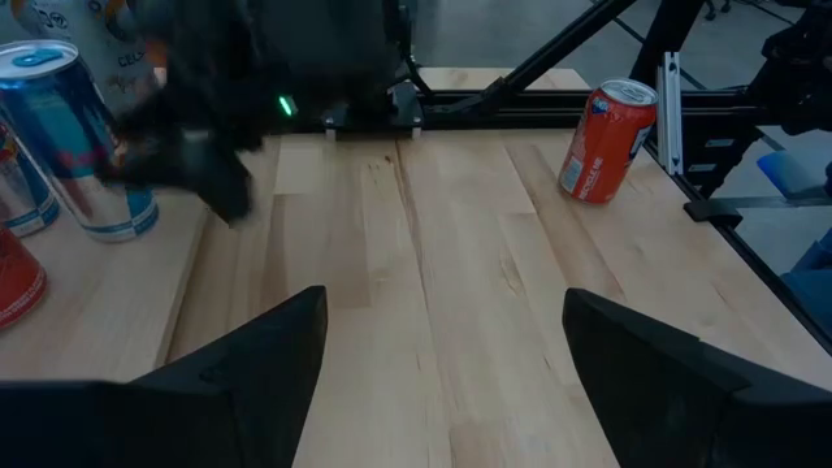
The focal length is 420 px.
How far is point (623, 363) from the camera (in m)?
0.083
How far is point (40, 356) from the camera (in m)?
0.258
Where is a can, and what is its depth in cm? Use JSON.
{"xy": [619, 111], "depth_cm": 39.1}
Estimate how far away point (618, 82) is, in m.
0.413
